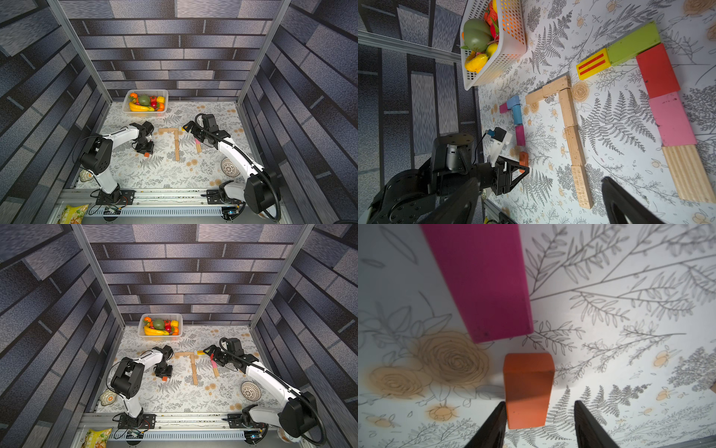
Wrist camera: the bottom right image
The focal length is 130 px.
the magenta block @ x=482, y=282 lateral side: left
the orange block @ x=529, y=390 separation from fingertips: 2.3 cm
